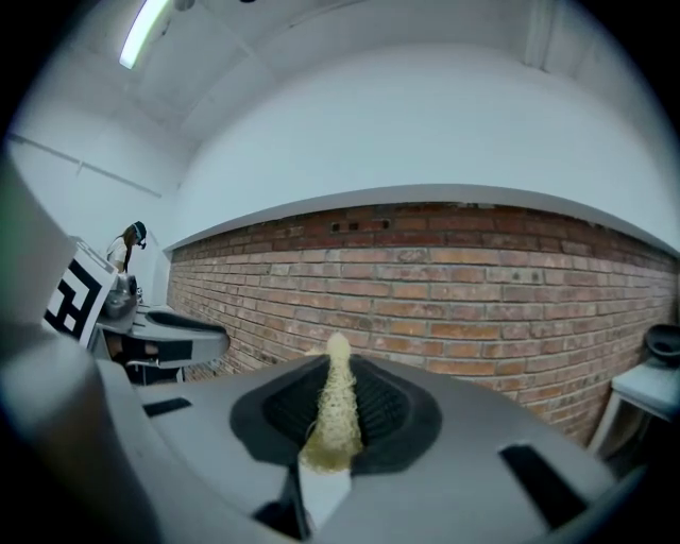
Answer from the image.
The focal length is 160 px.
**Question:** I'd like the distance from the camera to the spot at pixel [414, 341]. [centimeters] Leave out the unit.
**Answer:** 45.5

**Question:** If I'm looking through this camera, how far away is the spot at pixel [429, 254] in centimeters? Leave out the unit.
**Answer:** 47.9

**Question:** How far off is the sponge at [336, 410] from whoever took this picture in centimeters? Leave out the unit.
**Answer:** 8.5

